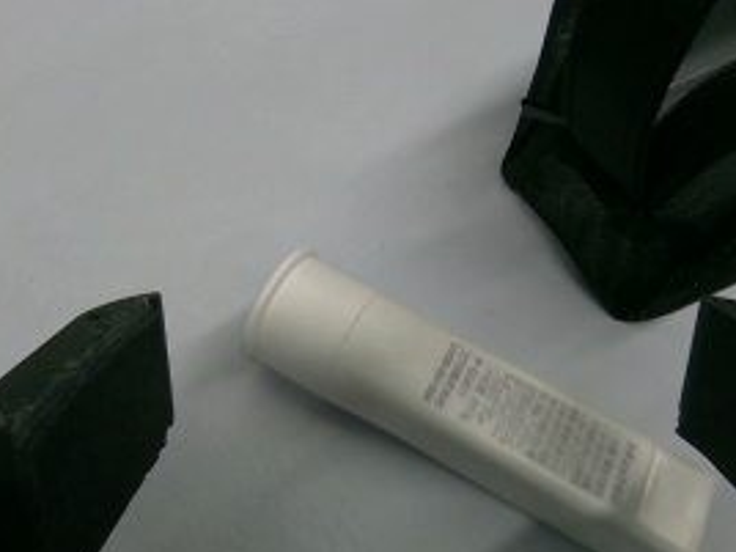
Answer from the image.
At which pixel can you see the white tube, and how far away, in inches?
<479, 421>, 4.3 inches
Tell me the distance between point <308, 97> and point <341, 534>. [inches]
The Euclidean distance from point <308, 97> to point <341, 534> measures 4.9 inches.
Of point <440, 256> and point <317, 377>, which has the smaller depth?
Of point <440, 256> and point <317, 377>, the one in front from the camera's view is point <317, 377>.
